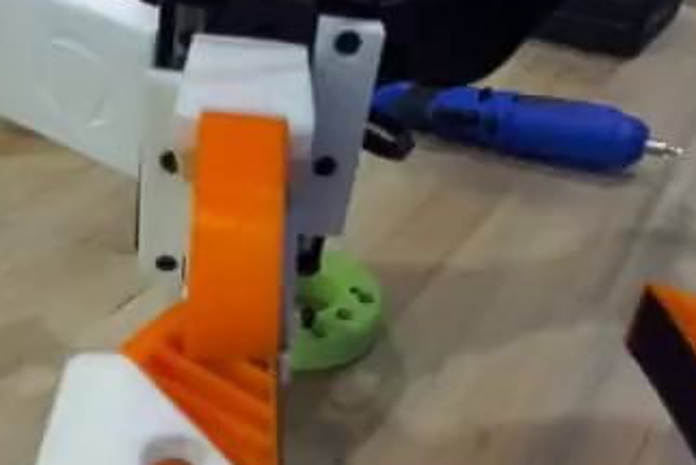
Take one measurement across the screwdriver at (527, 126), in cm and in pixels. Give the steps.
Physical span ≈ 4.5 cm
Edge pixels: (522, 157), (533, 95)
Apparent span = sqrt((533 - 522)^2 + (157 - 95)^2) = 63 px
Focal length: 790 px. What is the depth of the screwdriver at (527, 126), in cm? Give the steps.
Depth = focal length * physical span / apparent span = 790 * 4.5 / 63 = 56.4 cm
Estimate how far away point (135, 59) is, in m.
0.255
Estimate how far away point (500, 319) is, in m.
0.445
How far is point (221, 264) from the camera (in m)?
0.160
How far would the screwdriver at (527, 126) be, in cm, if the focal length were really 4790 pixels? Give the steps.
Depth = focal length * physical span / apparent span = 4790 * 4.5 / 63 = 342.1 cm
